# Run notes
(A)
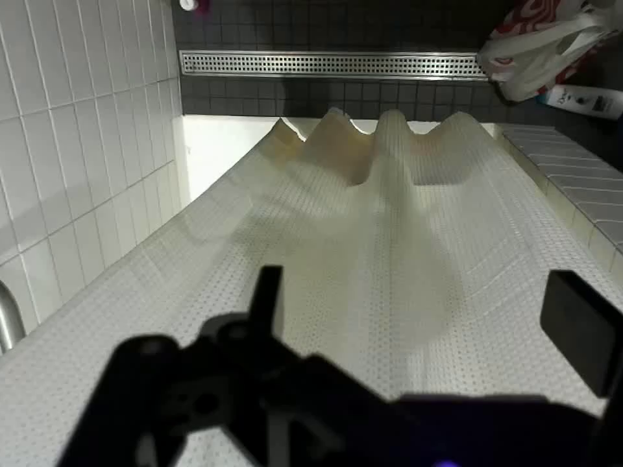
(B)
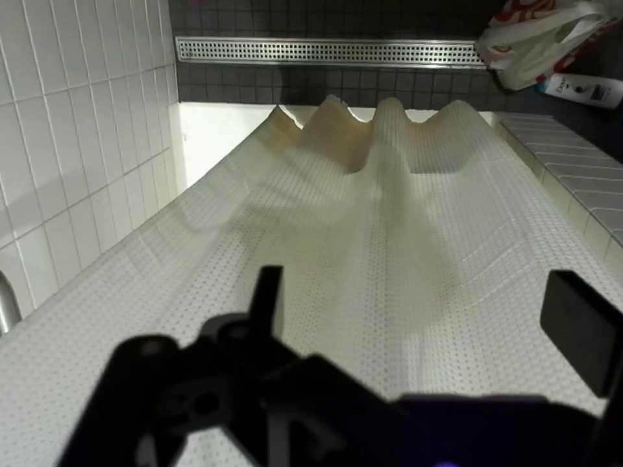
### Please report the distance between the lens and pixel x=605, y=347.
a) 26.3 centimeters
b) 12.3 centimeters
b)

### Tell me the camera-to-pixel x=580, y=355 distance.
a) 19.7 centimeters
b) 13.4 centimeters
b)

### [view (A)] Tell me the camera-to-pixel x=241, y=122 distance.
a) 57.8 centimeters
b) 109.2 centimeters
b)

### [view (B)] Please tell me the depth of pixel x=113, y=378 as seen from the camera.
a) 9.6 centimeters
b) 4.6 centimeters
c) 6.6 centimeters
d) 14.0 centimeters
a)

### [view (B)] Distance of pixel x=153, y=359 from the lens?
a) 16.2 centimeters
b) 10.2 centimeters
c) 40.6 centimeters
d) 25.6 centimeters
b)

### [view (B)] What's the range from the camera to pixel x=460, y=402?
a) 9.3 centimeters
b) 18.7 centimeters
a)

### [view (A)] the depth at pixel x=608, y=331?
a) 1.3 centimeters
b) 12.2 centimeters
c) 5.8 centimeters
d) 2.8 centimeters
b)

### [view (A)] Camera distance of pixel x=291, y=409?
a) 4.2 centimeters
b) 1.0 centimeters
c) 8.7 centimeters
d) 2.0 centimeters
c)

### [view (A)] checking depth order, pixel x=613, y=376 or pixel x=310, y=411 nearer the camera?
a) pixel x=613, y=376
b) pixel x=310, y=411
b)

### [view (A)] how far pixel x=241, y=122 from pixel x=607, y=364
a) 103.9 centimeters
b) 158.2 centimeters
a)

